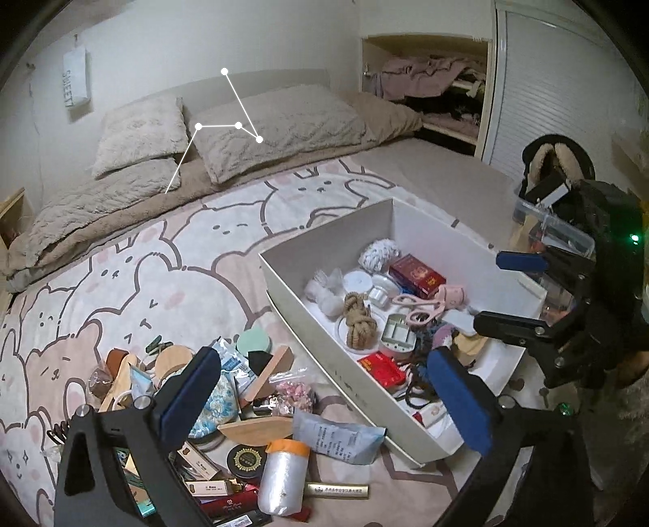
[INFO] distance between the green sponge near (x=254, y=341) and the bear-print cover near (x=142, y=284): 315 mm
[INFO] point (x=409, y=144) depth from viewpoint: 1002 mm
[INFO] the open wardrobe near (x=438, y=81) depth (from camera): 806 mm
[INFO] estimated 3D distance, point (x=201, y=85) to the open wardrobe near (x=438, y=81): 1098 mm
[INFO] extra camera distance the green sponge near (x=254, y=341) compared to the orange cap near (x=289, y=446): 131 mm
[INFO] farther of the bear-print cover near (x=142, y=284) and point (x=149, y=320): the bear-print cover near (x=142, y=284)
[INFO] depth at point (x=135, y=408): 59 mm
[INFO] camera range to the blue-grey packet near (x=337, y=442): 219 mm
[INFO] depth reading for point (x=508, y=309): 301 mm
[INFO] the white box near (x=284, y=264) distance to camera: 350 mm
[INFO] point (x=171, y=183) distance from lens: 654 mm
